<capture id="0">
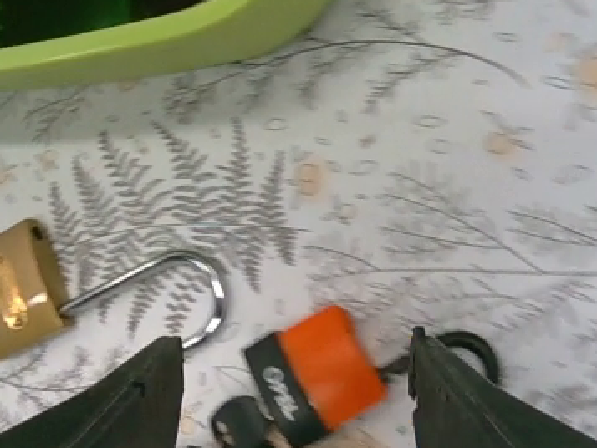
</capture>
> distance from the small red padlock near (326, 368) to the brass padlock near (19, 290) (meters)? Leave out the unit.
0.158
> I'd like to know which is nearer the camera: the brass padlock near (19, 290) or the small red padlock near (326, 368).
small red padlock
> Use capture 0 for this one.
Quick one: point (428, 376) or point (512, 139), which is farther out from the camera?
point (512, 139)
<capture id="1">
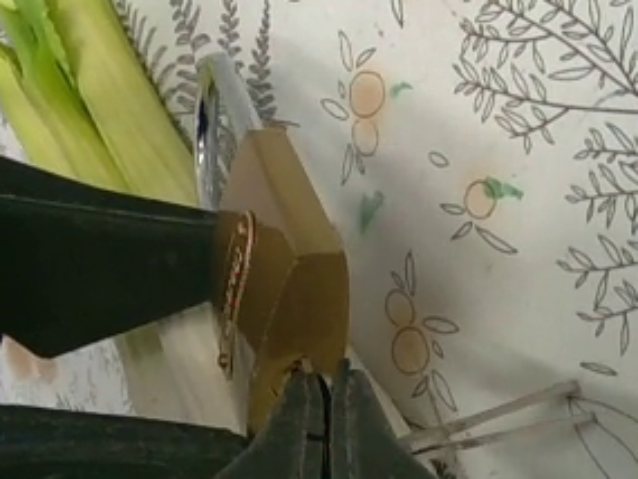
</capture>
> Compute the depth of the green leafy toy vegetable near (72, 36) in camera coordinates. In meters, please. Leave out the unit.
0.295
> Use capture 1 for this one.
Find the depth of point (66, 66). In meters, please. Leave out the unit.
0.293
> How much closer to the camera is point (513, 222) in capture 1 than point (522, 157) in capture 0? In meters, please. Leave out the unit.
0.074
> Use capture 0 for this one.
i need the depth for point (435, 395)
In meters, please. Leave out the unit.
0.118
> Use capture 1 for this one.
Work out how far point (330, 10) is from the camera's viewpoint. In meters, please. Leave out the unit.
0.217
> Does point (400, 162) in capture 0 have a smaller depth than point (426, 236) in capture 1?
nope
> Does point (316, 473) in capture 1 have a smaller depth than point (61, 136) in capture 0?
yep
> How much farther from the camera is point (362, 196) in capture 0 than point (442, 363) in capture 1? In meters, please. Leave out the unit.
0.074
